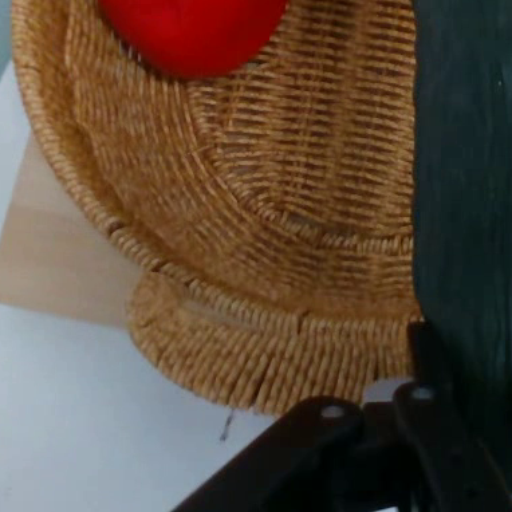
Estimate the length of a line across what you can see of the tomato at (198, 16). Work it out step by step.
Actual size ≈ 7.2 cm
Endpoints: (105, 16), (280, 16)
Size in the image = 280 − 105 = 175 px
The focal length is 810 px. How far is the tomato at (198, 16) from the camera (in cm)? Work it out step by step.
Distance = focal length × actual size ÷ size in the image = 810 × 7.2 ÷ 175 = 33.3 cm
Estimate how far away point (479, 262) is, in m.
0.176
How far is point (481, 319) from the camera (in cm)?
17.7
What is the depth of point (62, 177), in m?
0.303
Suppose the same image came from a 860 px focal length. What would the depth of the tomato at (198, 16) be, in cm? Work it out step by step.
Distance = focal length × actual size ÷ size in the image = 860 × 7.2 ÷ 175 = 35.4 cm
